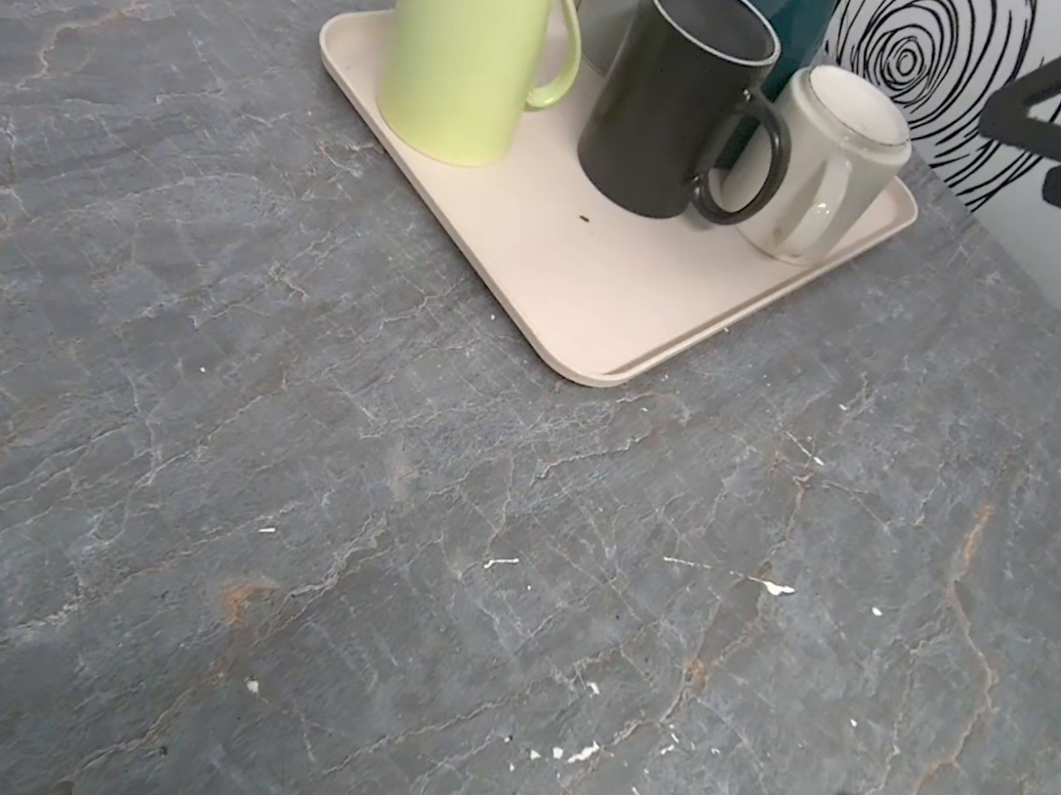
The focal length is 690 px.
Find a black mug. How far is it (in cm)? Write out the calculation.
Location: (697, 52)
Opposite edges: (611, 68), (789, 145)
Size in pixels = sqrt((789 - 611)**2 + (145 - 68)**2) = 194 px
Actual size ~ 10.5 cm
Distance = focal length * actual size / size in pixels = 690 * 10.5 / 194 = 37.3 cm
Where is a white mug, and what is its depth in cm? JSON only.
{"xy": [848, 125], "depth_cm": 39.1}
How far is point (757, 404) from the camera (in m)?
0.38
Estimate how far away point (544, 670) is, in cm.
26.6
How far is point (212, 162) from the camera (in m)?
0.34
